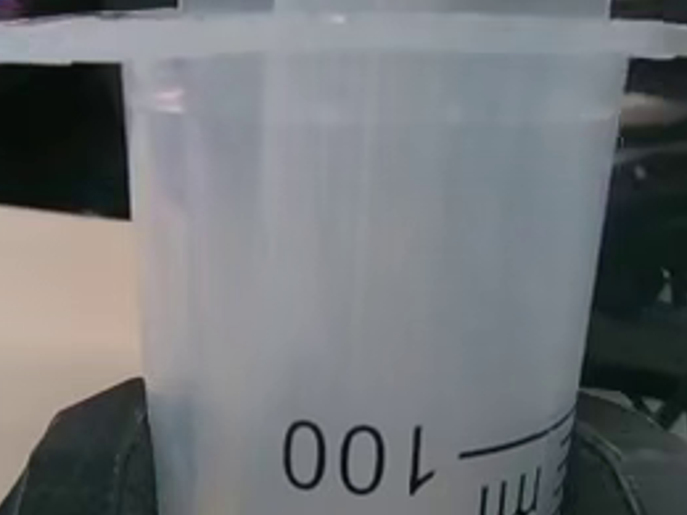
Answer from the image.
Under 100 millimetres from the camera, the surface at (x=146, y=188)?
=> Yes.
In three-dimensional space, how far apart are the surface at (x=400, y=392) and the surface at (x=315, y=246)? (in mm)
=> 12 millimetres.
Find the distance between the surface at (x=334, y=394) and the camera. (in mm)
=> 74 millimetres.
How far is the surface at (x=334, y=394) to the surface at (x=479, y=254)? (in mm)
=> 14 millimetres.
